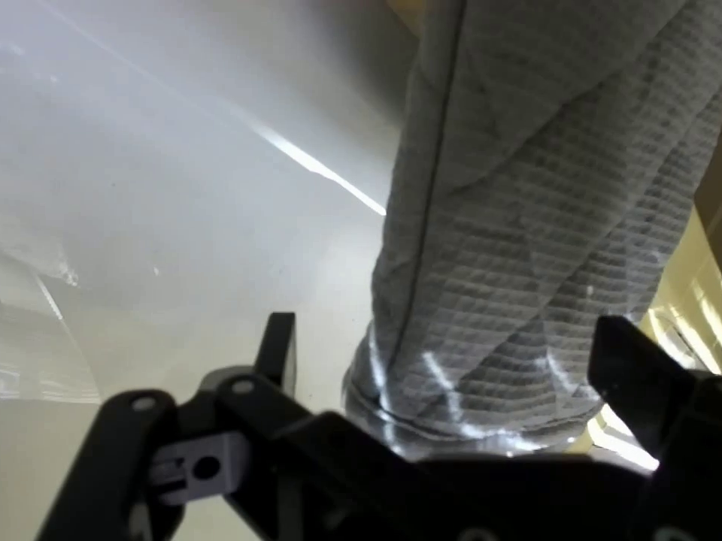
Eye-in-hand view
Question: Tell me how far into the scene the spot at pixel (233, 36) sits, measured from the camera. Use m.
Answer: 0.262 meters.

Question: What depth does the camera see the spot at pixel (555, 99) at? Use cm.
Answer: 13.5 centimeters.

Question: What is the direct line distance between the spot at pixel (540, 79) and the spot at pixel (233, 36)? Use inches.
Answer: 7.1 inches.

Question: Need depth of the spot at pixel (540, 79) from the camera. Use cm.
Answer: 13.0 centimeters.

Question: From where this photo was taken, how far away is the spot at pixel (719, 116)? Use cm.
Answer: 21.3 centimeters.

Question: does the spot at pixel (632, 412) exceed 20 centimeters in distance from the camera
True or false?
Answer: False.

